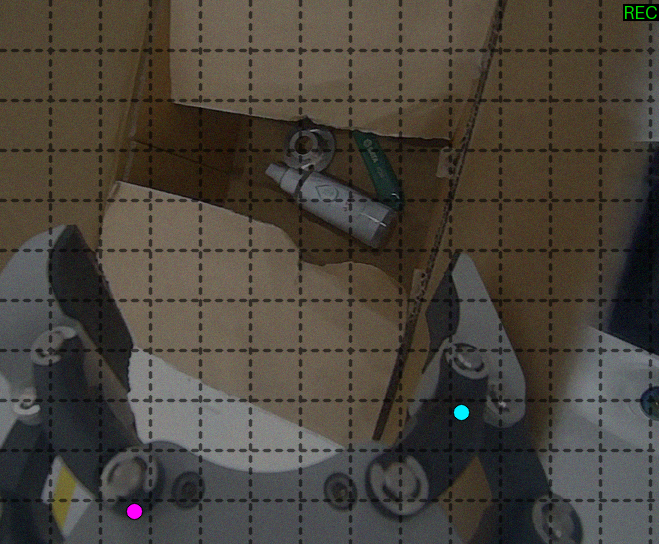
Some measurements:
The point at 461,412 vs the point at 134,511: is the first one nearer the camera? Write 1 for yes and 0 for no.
0
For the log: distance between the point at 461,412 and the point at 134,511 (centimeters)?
6.4 centimeters
